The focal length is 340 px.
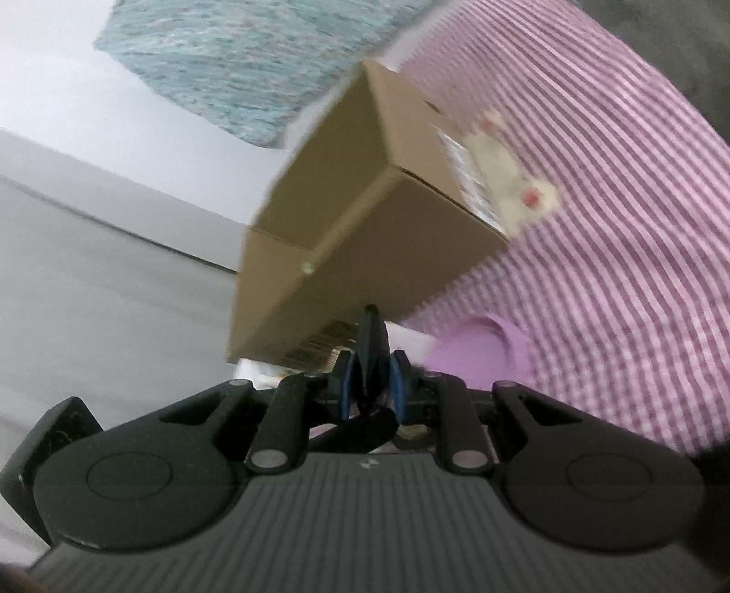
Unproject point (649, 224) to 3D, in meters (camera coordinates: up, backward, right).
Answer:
(0.043, -0.163, 0.178)

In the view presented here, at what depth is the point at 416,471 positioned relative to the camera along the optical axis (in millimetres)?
56

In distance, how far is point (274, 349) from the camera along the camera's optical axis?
361 millimetres

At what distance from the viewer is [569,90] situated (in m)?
0.231

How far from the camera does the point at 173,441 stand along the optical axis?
57mm

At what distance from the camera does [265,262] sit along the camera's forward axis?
0.482 meters

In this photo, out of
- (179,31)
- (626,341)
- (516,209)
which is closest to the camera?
(626,341)

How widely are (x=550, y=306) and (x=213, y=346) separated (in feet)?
4.448

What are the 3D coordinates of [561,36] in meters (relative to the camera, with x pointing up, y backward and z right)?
(0.265, -0.240, 0.198)

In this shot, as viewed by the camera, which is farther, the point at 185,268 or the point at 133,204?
the point at 185,268

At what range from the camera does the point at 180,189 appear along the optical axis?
1.077 metres

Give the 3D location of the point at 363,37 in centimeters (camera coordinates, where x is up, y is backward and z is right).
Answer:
(103.5, -111.2, -3.1)

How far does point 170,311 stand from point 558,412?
1.446 meters

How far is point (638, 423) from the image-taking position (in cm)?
14.1

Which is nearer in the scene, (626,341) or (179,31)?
(626,341)

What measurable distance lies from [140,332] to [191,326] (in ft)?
0.739

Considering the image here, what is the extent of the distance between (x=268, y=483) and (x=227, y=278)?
5.059 feet

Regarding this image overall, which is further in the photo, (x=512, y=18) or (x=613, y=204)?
(x=512, y=18)

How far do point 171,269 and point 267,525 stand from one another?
1.508m

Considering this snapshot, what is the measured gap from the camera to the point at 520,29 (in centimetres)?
29.0

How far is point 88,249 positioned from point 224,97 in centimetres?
89.9

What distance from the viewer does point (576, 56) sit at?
225 millimetres

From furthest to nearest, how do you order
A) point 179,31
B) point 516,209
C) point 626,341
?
1. point 179,31
2. point 516,209
3. point 626,341
